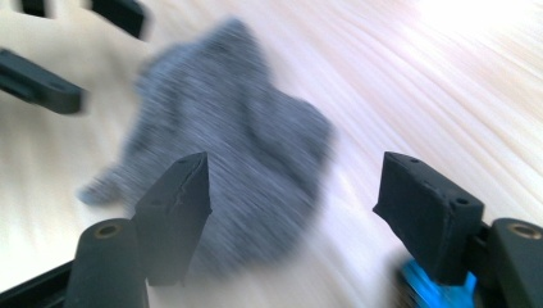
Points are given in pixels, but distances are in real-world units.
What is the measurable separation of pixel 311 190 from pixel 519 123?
5.81 inches

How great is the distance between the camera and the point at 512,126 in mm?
185

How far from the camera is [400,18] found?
0.24m

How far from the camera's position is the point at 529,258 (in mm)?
53

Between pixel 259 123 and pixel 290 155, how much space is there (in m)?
0.03

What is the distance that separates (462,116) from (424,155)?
0.04 m

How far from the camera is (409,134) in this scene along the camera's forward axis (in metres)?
0.19

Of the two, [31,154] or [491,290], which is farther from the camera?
[31,154]

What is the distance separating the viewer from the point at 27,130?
220mm

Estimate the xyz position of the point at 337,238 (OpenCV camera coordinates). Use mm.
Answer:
(39, 49, 162)

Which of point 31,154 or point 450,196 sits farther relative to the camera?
point 31,154

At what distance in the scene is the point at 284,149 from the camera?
18.3 centimetres

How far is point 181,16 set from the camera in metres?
0.27

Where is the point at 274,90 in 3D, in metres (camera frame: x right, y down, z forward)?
(0.003, -0.048, 0.210)

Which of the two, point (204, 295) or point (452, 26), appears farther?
point (452, 26)

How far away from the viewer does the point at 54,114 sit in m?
0.23

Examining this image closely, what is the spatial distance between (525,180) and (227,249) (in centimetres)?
18.5
